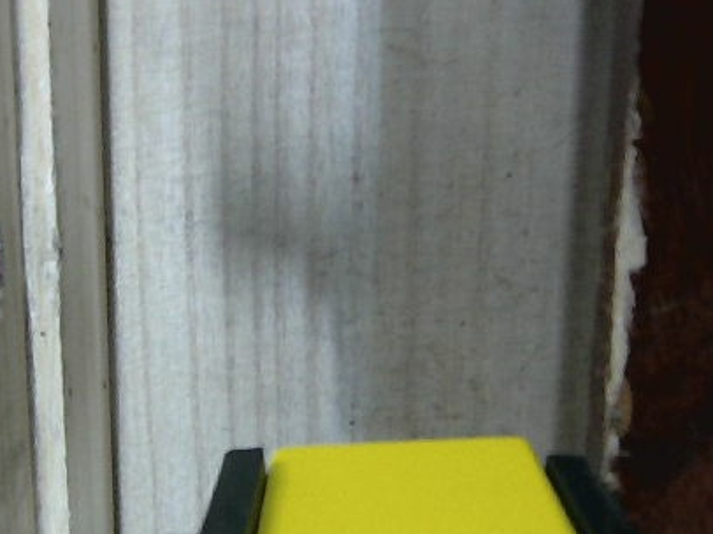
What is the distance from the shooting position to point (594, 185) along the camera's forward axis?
0.726ft

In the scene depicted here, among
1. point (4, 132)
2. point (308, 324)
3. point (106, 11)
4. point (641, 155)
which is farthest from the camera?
point (308, 324)

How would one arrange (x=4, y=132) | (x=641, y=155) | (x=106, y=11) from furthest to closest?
(x=106, y=11), (x=4, y=132), (x=641, y=155)

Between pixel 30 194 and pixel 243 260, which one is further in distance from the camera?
pixel 243 260

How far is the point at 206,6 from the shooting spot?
0.688 ft

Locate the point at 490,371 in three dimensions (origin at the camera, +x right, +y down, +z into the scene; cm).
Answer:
(3.8, 2.9, 23.2)

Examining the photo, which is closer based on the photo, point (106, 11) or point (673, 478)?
point (673, 478)

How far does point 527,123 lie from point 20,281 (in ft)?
0.434

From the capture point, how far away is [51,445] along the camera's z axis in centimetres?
19.7

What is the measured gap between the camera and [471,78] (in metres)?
0.214

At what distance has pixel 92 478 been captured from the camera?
21.8cm

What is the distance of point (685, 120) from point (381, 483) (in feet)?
0.259

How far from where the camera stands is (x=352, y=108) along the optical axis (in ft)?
0.708

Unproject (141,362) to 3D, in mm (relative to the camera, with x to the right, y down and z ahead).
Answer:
(-61, 27, 232)

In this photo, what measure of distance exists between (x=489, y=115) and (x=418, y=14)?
0.105ft

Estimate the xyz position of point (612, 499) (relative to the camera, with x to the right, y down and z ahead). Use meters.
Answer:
(0.040, 0.037, 0.132)

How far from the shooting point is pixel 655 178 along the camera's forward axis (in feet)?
0.454

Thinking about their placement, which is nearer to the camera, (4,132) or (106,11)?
(4,132)

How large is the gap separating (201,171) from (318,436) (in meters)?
0.082

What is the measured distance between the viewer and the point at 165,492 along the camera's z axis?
0.241 meters

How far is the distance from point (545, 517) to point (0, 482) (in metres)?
0.119

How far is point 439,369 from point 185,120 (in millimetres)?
98

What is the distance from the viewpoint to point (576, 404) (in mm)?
236
